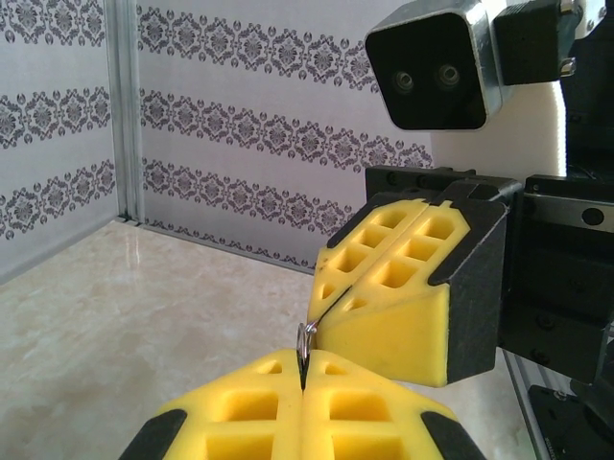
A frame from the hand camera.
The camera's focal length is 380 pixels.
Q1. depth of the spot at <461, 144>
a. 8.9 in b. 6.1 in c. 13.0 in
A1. b.

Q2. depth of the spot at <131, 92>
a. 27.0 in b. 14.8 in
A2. a.

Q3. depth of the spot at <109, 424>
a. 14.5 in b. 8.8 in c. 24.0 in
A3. a.

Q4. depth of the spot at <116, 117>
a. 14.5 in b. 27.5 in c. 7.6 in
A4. b.

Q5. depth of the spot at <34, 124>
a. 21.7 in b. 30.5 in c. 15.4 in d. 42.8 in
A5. a.

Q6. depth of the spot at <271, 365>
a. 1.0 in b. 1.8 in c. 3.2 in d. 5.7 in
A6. c.

